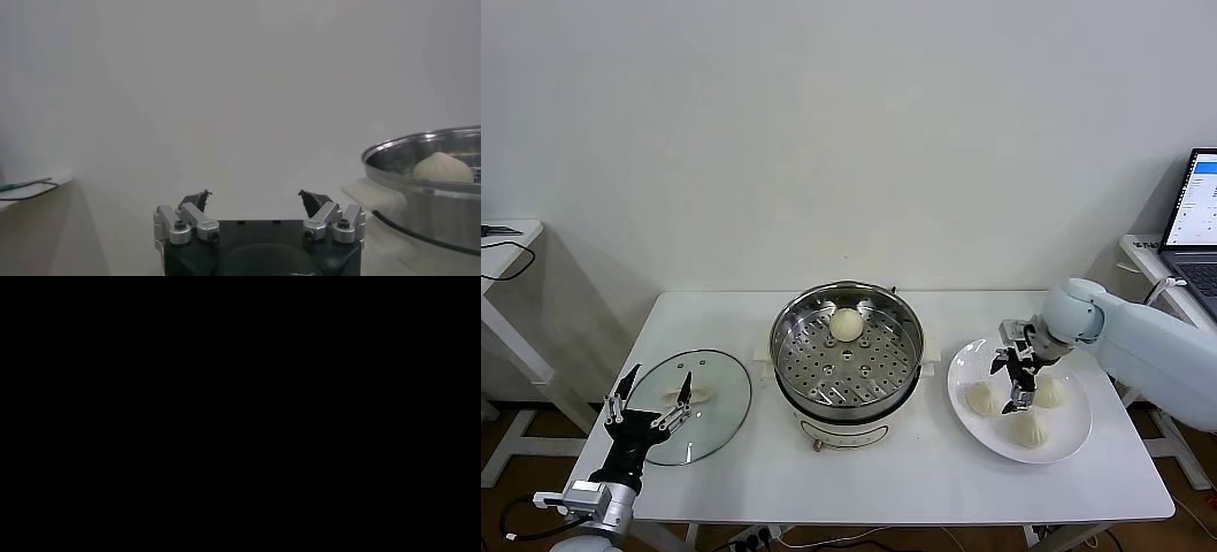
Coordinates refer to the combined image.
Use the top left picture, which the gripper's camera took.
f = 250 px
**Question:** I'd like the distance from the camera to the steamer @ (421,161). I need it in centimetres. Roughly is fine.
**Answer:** ~43 cm

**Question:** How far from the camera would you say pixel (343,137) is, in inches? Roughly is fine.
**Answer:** ~25 in

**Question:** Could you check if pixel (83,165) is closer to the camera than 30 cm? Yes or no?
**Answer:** No

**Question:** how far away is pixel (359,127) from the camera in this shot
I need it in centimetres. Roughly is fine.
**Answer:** ~64 cm

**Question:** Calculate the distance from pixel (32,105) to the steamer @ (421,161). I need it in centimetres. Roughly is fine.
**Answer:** ~89 cm

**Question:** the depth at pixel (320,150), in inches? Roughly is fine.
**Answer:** ~26 in

